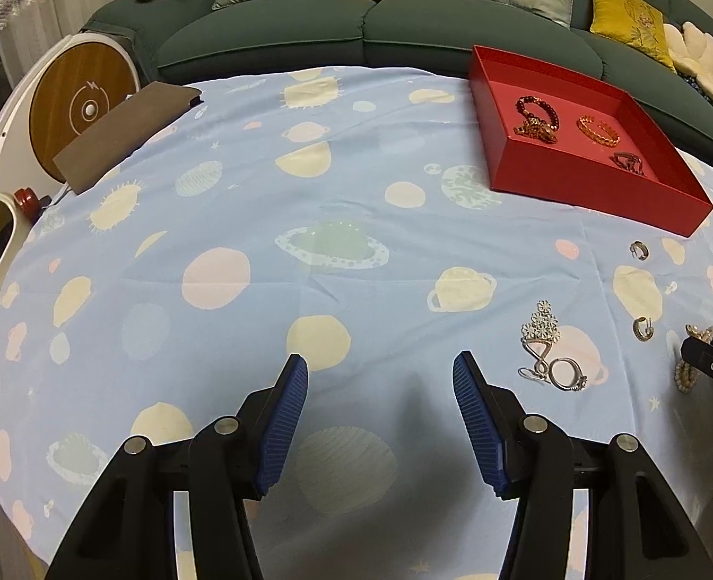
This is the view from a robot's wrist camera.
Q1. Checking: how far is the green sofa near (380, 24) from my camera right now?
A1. Approximately 66.4 centimeters.

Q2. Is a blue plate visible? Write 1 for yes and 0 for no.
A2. 0

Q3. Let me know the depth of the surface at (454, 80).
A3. It's about 34.0 centimeters away.

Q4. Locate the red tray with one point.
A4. (592, 189)

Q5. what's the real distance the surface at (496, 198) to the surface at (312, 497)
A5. I'd say 23.0 centimeters.

